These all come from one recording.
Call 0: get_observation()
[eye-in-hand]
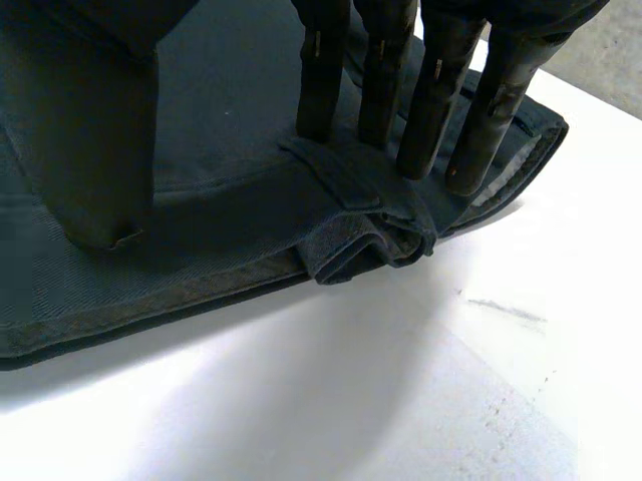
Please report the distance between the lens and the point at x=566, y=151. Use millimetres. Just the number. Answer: 341
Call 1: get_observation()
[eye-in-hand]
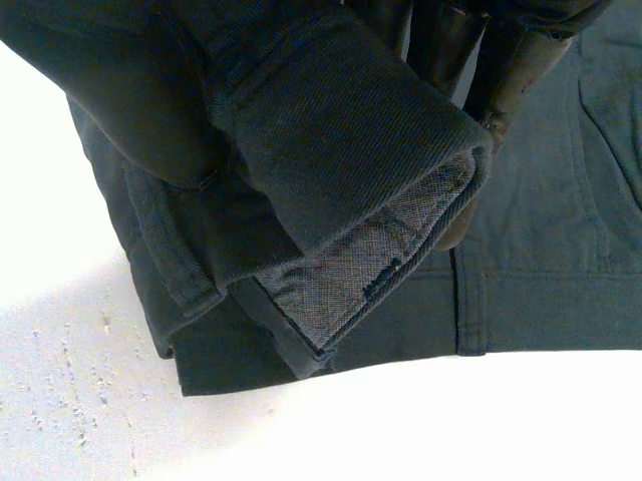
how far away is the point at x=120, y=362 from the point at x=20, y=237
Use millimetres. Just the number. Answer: 60
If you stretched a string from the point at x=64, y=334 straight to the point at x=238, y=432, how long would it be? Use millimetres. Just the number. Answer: 75
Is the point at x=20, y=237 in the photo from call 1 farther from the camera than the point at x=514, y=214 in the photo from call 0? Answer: no
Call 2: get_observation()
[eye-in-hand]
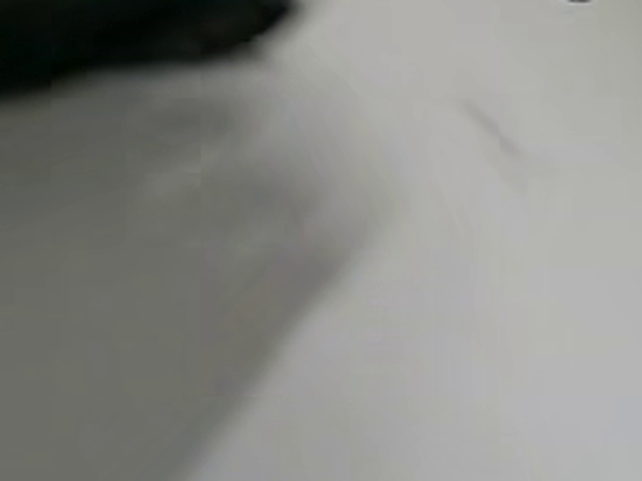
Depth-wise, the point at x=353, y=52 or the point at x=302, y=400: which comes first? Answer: point at x=302, y=400
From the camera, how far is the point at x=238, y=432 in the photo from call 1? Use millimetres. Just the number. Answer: 156
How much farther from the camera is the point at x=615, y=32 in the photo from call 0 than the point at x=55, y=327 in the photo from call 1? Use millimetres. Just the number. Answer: 367
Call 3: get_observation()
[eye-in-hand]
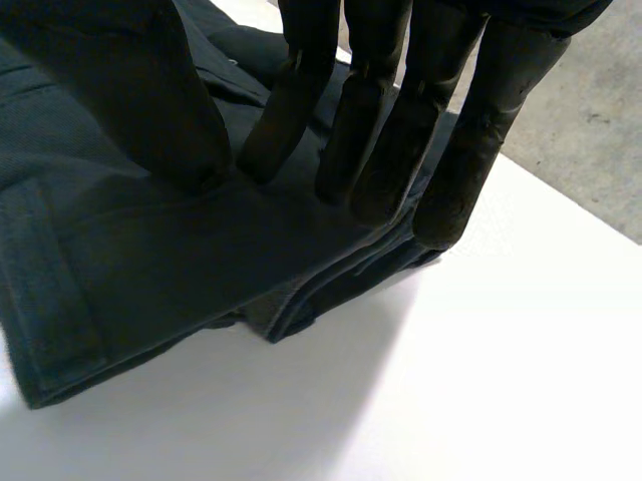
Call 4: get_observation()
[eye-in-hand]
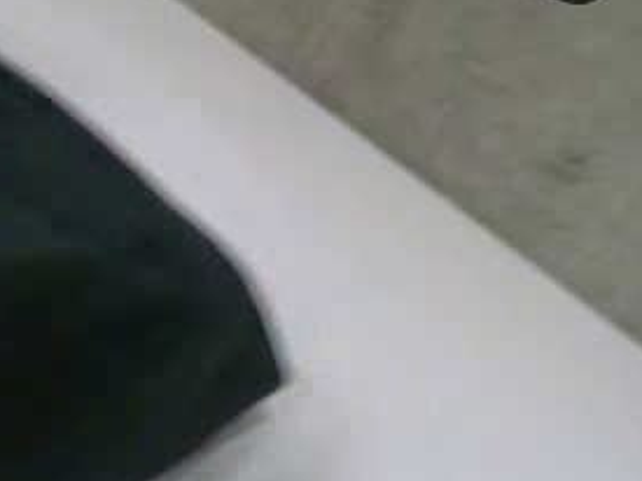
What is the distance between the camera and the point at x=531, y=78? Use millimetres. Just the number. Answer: 666
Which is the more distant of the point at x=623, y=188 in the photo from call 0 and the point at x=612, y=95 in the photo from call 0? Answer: point at x=612, y=95 in the photo from call 0
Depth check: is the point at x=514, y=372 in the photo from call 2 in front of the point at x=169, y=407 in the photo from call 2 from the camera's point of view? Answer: no
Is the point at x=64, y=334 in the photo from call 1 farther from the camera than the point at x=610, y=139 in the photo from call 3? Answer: no
